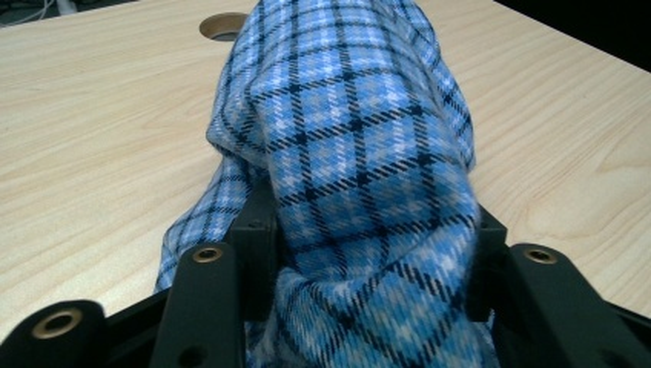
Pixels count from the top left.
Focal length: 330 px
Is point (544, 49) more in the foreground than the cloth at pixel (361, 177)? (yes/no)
no

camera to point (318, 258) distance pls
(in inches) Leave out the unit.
3.1

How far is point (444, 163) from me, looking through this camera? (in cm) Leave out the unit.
6.6

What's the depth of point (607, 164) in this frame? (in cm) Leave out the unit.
19.7

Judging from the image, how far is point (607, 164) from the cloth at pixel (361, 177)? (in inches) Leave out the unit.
8.1

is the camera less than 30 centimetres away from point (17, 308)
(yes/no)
yes

